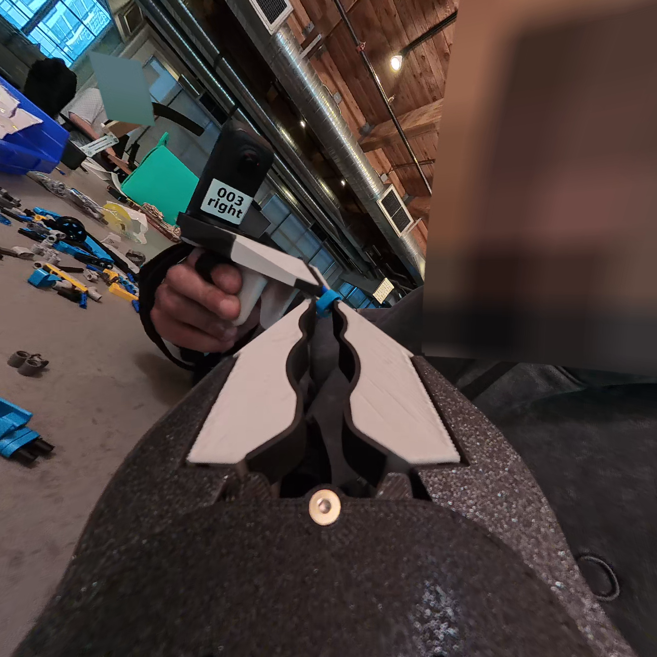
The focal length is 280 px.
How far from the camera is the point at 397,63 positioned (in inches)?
108.50

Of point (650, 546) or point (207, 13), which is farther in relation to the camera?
point (207, 13)

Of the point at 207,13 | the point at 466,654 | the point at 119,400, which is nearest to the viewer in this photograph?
the point at 466,654

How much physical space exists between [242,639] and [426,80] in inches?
158.87

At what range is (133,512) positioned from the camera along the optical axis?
0.05 metres

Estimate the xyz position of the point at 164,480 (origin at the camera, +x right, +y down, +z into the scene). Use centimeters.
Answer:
(-3.5, 3.3, 5.9)

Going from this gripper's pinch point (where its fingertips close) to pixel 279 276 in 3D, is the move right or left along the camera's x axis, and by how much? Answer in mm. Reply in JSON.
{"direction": "left", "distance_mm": 29}

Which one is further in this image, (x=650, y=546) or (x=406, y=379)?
(x=650, y=546)

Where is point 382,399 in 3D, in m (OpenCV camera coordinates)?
(0.015, 0.020, 0.079)

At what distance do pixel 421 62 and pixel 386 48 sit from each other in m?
0.43

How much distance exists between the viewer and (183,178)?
3.961 ft

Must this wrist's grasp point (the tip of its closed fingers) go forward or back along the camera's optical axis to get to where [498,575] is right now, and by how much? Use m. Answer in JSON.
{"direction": "back", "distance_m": 0.109}

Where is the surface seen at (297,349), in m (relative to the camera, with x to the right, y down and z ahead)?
(-0.011, 0.008, 0.098)

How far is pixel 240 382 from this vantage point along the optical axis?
3.32 inches

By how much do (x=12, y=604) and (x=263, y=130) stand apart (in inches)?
229.90

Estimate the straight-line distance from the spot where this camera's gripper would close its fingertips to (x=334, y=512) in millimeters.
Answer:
112

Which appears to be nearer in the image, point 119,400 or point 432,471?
point 432,471

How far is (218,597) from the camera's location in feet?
0.14

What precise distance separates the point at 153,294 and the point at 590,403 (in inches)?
14.99

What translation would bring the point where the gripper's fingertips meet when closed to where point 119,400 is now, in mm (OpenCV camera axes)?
(-157, 68, 55)

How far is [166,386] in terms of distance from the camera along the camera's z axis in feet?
0.86

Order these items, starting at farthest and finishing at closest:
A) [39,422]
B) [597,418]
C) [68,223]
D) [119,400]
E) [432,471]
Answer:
[68,223] > [597,418] > [119,400] > [39,422] > [432,471]

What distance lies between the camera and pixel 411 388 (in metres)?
0.08

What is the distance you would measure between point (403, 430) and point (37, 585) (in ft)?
0.50

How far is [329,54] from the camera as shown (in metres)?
3.41

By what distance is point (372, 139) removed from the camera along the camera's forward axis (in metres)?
3.77

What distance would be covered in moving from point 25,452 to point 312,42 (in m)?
4.09
